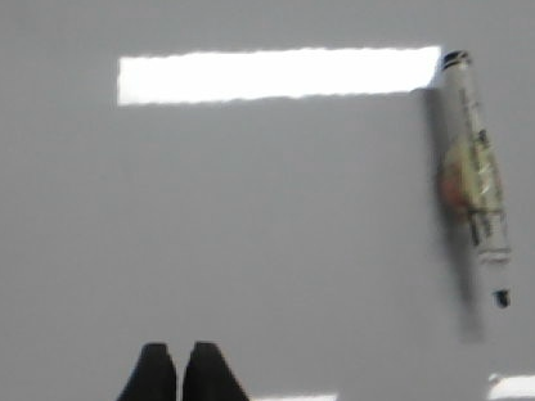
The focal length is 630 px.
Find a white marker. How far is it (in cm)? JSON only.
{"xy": [470, 176], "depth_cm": 30.7}
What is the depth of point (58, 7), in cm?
32.5
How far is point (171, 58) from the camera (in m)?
0.33
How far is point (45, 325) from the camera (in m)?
0.28
